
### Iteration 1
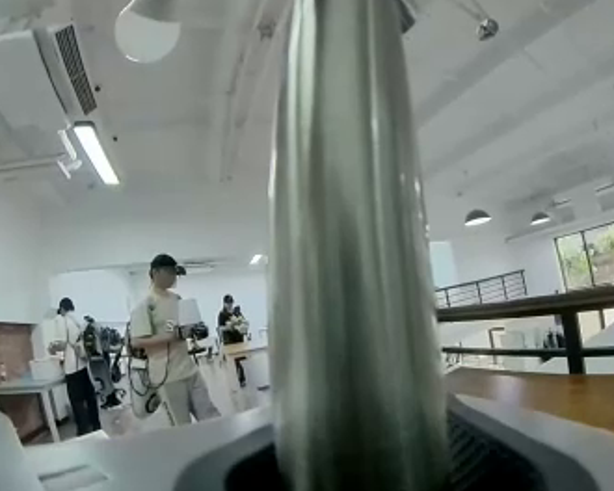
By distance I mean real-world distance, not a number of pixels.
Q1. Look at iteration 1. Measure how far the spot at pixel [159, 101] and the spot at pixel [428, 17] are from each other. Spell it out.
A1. Two hundred eighty-seven centimetres.

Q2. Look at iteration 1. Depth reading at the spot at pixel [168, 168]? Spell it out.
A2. Four hundred nineteen centimetres.


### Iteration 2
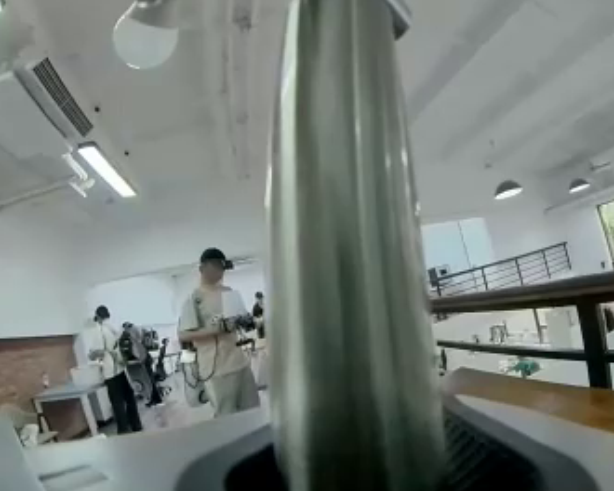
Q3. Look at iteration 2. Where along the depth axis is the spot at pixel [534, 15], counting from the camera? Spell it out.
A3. One hundred ninety-five centimetres.

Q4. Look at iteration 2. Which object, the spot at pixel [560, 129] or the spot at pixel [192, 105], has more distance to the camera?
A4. The spot at pixel [560, 129].

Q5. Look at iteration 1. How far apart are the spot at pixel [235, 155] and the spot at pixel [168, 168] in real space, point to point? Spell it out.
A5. One hundred five centimetres.

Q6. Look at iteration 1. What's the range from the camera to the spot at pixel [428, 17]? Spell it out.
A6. Two hundred twenty-two centimetres.

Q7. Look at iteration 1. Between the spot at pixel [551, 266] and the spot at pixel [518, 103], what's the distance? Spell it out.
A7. Four hundred twenty-nine centimetres.

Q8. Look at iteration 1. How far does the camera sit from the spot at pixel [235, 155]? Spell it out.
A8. Four hundred five centimetres.

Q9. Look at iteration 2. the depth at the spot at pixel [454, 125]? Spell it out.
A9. Four hundred ten centimetres.

